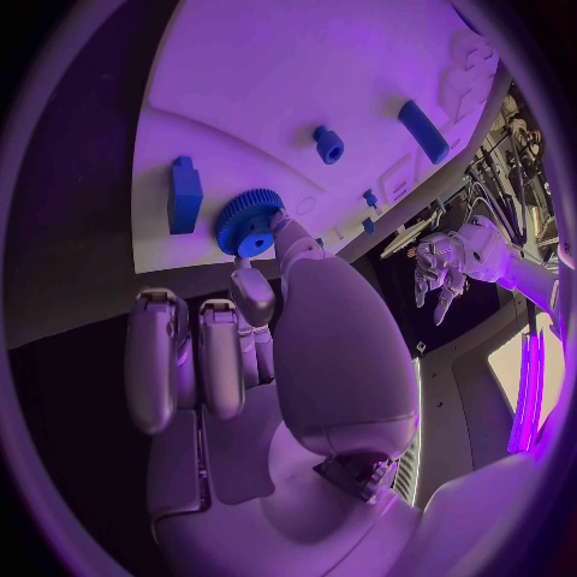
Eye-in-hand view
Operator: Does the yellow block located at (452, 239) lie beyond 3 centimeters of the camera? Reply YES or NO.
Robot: The camera can't see the yellow block from here.
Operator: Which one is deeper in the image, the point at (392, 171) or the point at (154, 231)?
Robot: The point at (392, 171)
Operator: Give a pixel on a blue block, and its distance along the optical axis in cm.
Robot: (183, 196), 5.4 centimeters
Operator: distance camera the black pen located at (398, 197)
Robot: The camera can't see the black pen from here.
